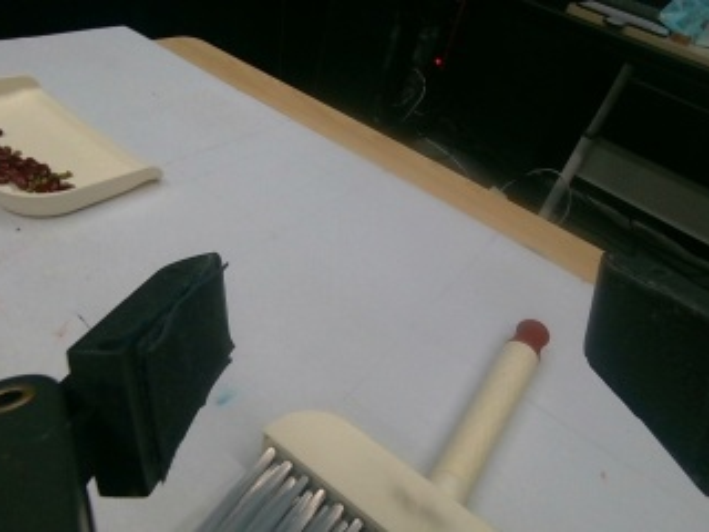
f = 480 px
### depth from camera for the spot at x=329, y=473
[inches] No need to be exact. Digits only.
8

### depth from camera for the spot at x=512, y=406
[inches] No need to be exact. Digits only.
10

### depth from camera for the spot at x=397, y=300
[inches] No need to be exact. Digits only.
13

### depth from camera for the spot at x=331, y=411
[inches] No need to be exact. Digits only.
10

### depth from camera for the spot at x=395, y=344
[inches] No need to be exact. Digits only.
12

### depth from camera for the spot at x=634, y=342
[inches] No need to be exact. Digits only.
3

